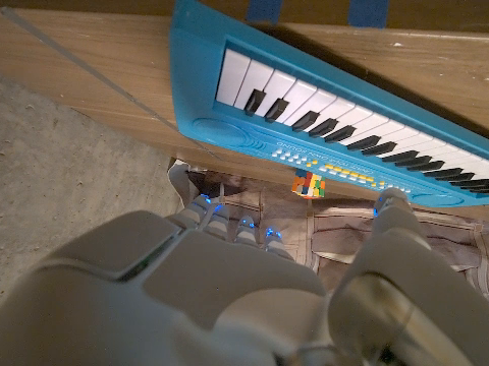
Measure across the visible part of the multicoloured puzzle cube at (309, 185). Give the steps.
True size ≈ 7.5 cm
Opposite edges: (293, 181), (324, 189)
Apparent size = √((324 - 293)² + (189 - 181)²) = 32 px
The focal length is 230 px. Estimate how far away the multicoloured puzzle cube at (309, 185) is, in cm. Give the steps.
Distance from the camera = focal length · true size / apparent size = 230 · 7.5 / 32 = 53.9 cm
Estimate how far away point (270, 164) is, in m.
0.57
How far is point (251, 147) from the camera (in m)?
0.27
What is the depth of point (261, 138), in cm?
23.9
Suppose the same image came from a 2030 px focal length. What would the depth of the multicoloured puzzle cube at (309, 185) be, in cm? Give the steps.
Distance from the camera = focal length · true size / apparent size = 2030 · 7.5 / 32 = 475.8 cm
